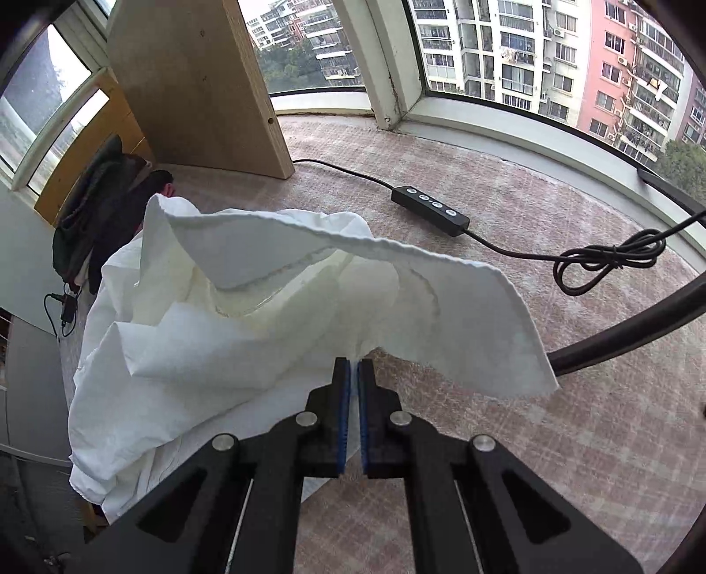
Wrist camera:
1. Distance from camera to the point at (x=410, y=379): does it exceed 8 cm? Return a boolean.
true
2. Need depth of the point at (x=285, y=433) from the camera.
7.0 cm
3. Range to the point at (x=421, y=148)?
24.8 cm
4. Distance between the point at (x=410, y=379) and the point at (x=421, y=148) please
22.4 cm
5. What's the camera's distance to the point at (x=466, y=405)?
15.1 cm
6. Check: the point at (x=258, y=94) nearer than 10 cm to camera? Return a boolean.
false
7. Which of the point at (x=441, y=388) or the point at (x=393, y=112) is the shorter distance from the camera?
the point at (x=441, y=388)
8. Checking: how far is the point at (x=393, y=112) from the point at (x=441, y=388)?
28.8 cm
